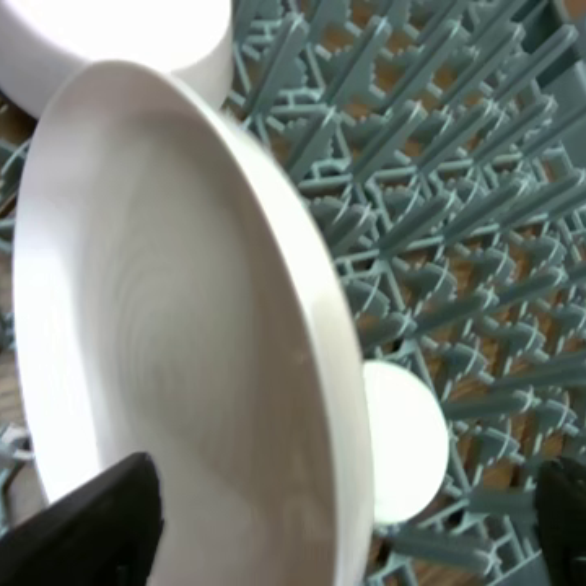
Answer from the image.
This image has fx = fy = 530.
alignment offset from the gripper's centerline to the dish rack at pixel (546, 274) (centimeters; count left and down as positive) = -10.7, 4.1
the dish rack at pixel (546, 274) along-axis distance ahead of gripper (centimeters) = 19.6
